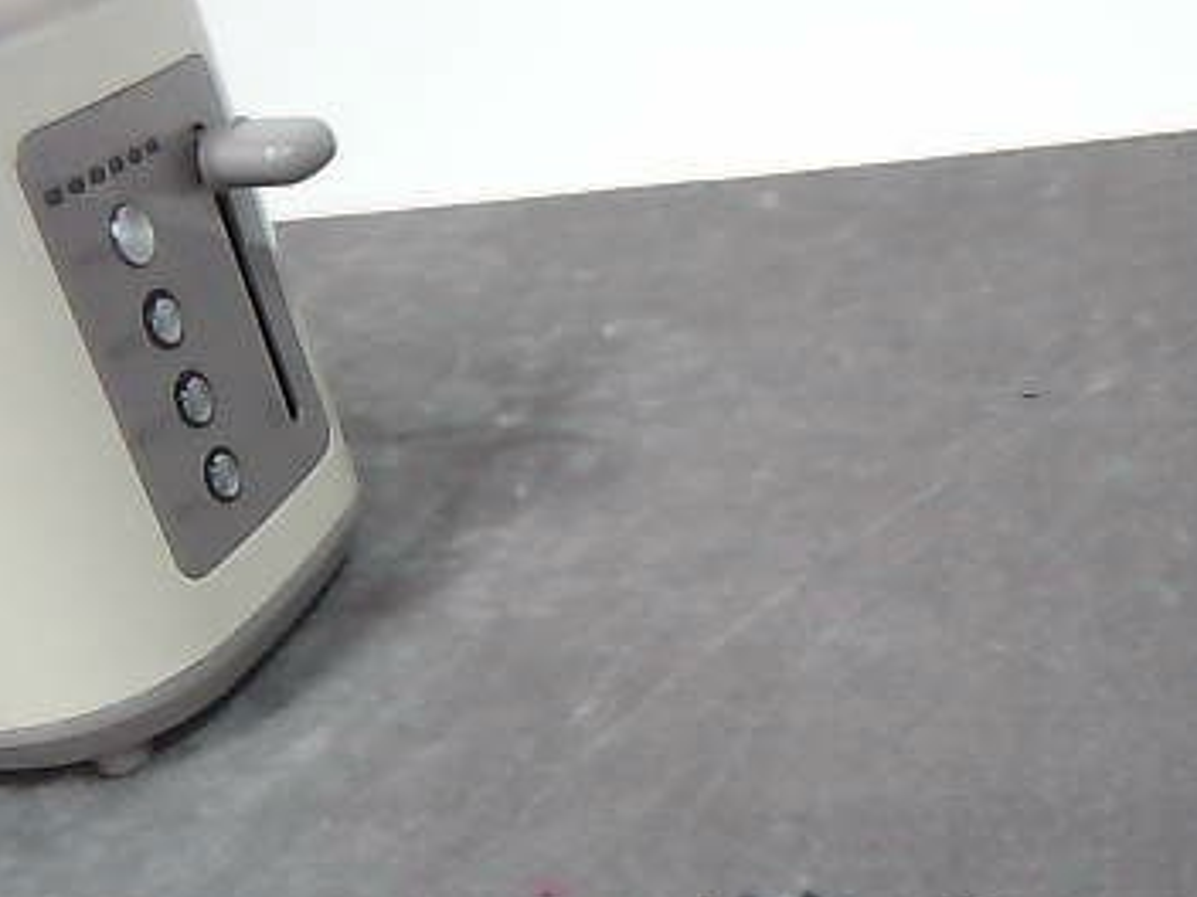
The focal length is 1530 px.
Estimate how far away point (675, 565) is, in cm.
44.2
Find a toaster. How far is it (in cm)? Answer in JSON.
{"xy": [15, 484], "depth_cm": 34.1}
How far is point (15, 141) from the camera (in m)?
0.32
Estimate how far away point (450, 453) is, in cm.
53.5
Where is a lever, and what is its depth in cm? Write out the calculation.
Location: (249, 151)
Opposite edges: (198, 154), (331, 154)
Size in pixels = 331 − 198 = 133 px
Actual size ≈ 3.1 cm
Distance = focal length × actual size / size in pixels = 1530 × 3.1 / 133 = 35.7 cm
